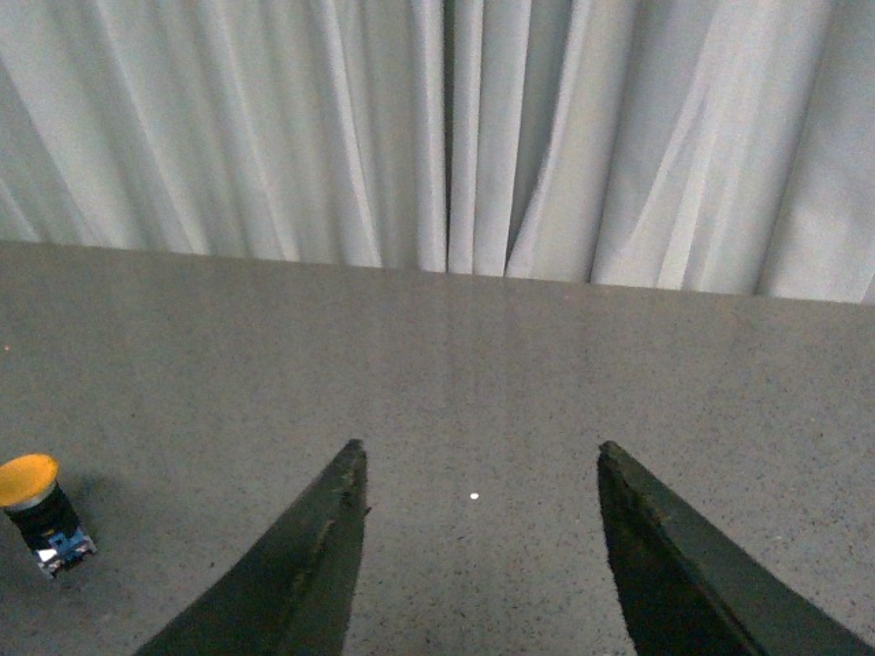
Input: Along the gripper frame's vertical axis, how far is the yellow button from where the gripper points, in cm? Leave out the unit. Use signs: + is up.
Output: -16.2
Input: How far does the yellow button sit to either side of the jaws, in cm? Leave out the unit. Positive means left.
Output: +25.3
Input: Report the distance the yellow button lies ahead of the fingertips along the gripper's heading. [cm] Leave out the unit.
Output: 15.8
